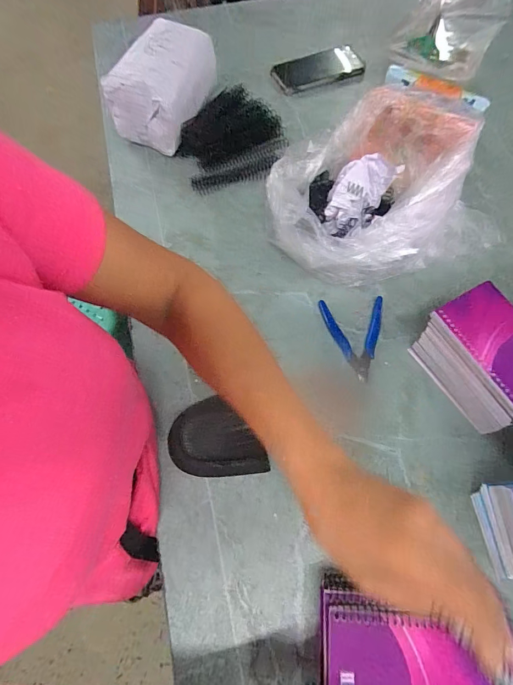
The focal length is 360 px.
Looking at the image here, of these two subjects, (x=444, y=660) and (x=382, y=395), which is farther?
(x=382, y=395)

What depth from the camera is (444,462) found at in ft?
1.374

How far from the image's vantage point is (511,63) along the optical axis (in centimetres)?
72.7

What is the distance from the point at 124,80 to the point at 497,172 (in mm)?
627

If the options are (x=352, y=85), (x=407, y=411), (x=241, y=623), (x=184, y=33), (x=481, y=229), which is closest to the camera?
(x=241, y=623)

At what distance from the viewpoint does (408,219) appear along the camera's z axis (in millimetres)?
439

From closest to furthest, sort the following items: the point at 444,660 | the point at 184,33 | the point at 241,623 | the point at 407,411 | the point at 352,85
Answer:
the point at 444,660 → the point at 241,623 → the point at 407,411 → the point at 184,33 → the point at 352,85

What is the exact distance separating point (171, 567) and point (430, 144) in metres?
0.635

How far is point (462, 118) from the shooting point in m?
0.474

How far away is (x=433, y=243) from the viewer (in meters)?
0.493

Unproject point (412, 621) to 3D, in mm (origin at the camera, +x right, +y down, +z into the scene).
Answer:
(134, 241, 309)

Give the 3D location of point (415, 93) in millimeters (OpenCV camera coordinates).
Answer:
(223, -348, 502)

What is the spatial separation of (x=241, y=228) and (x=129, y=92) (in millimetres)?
265

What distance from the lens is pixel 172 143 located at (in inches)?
23.11

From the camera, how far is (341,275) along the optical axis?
500 millimetres

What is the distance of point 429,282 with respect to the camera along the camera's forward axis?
511 mm

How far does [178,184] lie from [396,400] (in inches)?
18.68

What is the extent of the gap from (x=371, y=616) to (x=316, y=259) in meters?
0.397

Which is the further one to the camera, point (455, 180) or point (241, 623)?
point (455, 180)

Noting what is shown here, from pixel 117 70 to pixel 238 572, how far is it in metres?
0.713

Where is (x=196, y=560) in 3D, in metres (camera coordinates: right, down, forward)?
(-0.064, 0.233, 0.383)

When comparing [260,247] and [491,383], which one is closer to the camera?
[491,383]

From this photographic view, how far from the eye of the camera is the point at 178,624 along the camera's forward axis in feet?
1.179
